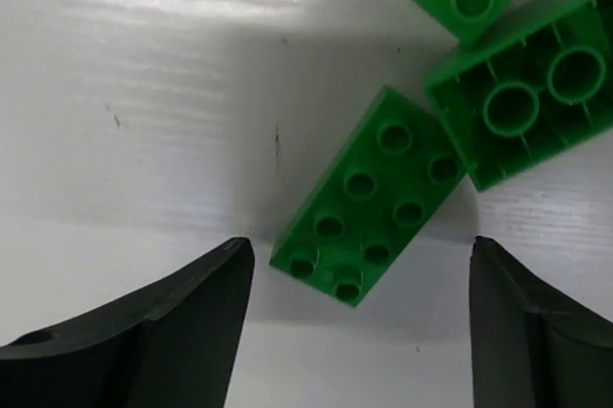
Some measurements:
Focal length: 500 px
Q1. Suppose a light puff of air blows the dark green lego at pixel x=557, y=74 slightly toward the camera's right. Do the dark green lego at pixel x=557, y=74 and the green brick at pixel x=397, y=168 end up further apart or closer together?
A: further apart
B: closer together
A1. A

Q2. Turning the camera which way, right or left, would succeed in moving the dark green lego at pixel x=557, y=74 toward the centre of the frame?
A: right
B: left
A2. A

